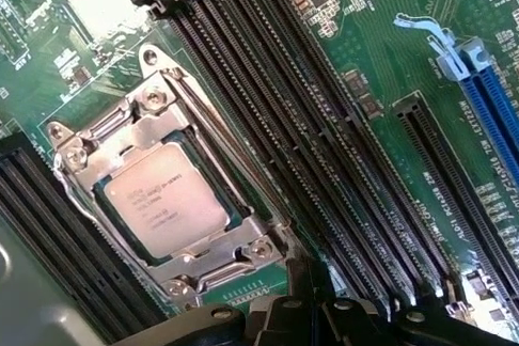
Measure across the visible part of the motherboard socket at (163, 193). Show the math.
Actual span ~ 8.4 cm
Opposite edges: (114, 106), (216, 286)
Apparent span = sqrt((216 - 114)**2 + (286 - 106)**2) = 207 px
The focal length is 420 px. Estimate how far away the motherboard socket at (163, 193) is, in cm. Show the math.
Depth = focal length * actual span / apparent span = 420 * 8.4 / 207 = 17.0 cm
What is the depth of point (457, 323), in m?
0.10
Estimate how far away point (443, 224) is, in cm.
14.8
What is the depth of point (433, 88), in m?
0.13
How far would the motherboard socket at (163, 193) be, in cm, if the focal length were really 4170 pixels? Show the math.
Depth = focal length * actual span / apparent span = 4170 * 8.4 / 207 = 169.2 cm
